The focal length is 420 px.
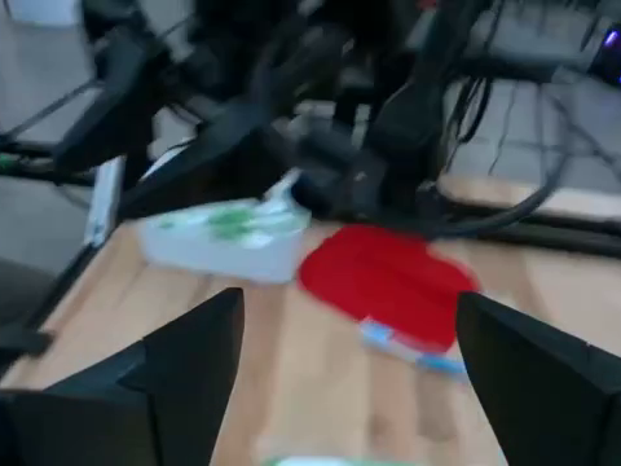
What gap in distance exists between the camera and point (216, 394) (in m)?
0.086

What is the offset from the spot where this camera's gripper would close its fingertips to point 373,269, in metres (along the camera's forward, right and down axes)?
(0.391, 0.064, 0.025)

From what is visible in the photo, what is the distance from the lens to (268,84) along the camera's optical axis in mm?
208

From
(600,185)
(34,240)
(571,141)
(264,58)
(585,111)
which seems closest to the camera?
(264,58)

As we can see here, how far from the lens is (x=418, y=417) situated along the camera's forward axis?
0.369 meters

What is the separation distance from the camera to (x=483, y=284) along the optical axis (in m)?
0.510

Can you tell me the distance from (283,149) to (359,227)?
36.2 cm

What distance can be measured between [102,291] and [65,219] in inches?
61.78

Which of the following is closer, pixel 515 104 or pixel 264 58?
pixel 264 58

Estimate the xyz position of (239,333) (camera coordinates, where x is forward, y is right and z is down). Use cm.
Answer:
(10.3, -1.7, 2.5)

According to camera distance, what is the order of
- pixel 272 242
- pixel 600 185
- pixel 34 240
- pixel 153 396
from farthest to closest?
pixel 600 185, pixel 34 240, pixel 272 242, pixel 153 396

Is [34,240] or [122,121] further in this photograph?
[34,240]

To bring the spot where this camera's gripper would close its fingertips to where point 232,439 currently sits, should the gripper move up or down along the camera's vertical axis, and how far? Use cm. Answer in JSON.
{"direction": "down", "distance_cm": 14.9}

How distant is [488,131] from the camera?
2932 millimetres

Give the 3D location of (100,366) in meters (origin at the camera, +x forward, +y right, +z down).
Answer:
(0.066, -0.033, 0.021)

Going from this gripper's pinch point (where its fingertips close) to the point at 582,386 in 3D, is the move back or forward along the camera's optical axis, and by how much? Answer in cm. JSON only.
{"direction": "back", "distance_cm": 4.7}

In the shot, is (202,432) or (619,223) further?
(619,223)

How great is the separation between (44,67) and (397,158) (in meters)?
3.321

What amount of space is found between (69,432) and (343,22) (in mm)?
284

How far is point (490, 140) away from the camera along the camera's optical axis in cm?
282.4

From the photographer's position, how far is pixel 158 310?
1.425ft

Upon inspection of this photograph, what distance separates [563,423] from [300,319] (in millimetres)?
386

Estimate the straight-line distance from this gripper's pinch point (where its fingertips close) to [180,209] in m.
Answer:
0.126

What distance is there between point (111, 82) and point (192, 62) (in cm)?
4.2

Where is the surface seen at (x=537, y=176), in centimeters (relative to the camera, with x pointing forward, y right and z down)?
(249.2, 135.9, -33.6)

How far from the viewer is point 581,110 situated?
3.403m

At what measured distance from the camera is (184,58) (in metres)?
0.228
